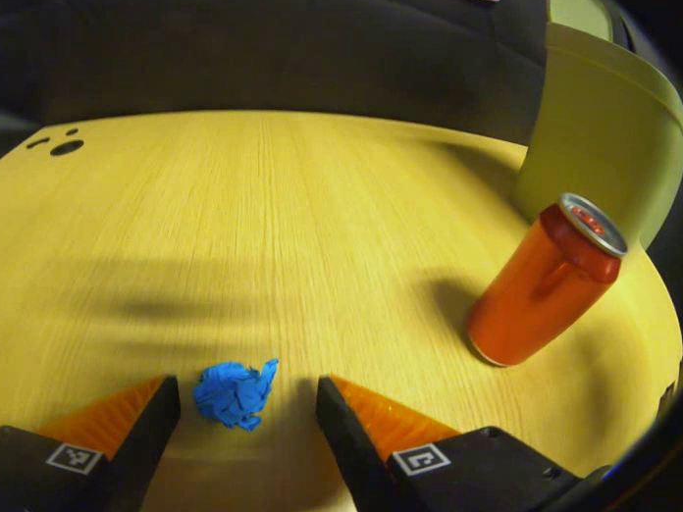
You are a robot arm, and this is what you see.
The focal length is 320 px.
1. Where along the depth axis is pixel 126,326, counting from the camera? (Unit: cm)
approx. 15.2 cm
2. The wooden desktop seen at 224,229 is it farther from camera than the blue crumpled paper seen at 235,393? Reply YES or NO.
YES
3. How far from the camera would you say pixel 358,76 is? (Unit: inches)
approx. 16.0 in
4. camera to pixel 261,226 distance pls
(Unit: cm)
approx. 24.8 cm
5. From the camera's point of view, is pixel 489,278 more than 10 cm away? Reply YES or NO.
YES
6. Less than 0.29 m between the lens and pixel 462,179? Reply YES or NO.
NO
